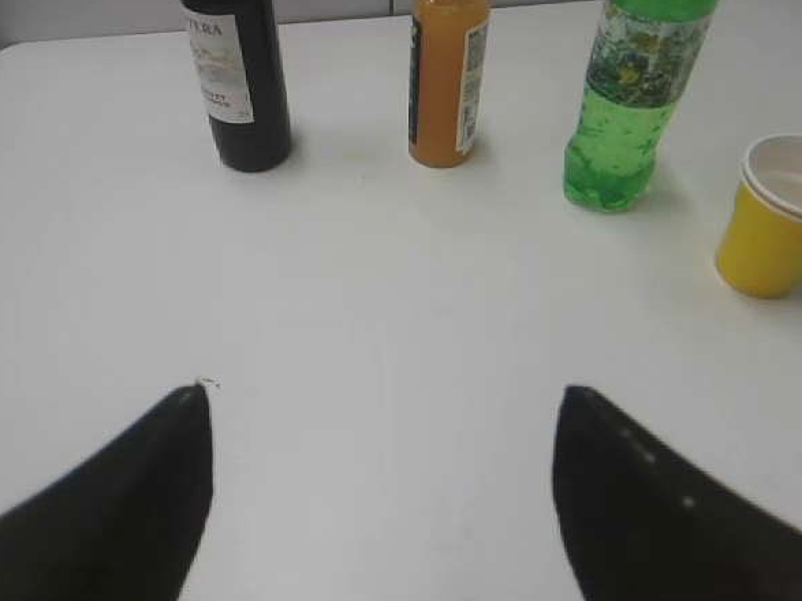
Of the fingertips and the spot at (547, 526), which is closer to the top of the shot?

The fingertips.

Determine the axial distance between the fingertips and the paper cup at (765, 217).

Around 25.7 centimetres.

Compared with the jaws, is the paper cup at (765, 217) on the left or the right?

Right.

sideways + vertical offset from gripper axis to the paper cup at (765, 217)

Right: 21.5 centimetres and down: 3.8 centimetres.

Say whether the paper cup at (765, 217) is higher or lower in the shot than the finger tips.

Higher.

